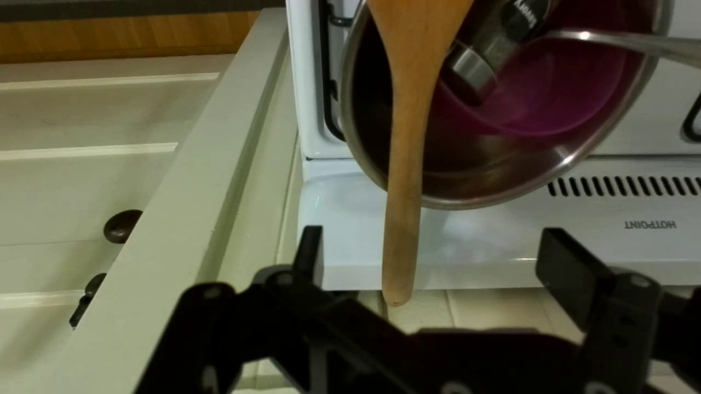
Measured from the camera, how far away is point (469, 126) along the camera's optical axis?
8.47 inches

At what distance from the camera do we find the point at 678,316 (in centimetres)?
11.0

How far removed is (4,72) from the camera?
1152 mm

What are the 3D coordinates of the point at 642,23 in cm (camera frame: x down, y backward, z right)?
(-9.3, -21.3, 15.3)

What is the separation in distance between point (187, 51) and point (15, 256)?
848 mm

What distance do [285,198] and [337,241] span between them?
0.605ft

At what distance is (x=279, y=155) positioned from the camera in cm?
57.9

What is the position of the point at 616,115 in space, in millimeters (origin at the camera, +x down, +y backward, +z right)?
(-49, -235, 154)

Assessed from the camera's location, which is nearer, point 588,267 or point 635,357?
point 635,357

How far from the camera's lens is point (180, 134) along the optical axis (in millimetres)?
866

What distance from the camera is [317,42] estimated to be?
12.31 inches

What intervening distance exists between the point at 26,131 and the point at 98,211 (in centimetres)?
40.8

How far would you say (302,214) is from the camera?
35.9 cm

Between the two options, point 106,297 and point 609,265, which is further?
point 106,297

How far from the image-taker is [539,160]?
0.839ft

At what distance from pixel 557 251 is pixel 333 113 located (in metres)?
0.246

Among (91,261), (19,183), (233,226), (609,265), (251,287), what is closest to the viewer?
(251,287)

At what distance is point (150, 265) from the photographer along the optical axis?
0.391 metres

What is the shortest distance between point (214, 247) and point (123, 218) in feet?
0.682

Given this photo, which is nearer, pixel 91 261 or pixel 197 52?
pixel 91 261

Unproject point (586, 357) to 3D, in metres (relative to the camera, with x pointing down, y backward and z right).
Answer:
(0.031, -0.077, 0.045)

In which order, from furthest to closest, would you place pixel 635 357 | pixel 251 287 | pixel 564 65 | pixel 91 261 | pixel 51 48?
1. pixel 51 48
2. pixel 91 261
3. pixel 564 65
4. pixel 251 287
5. pixel 635 357

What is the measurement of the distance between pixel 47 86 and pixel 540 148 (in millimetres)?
1275
